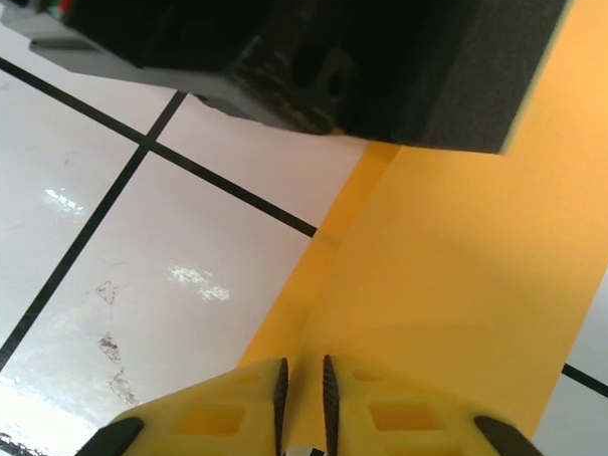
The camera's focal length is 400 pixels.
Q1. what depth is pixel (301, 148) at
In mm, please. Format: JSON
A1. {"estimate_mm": 145}

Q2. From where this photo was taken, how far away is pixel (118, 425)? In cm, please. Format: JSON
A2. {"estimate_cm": 6.2}

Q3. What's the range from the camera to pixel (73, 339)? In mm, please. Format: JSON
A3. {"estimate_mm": 122}

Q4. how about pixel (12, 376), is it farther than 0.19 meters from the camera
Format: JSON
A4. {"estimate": false}

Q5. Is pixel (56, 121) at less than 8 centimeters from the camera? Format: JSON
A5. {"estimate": false}

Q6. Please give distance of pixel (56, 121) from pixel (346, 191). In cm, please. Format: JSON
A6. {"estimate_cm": 10.4}

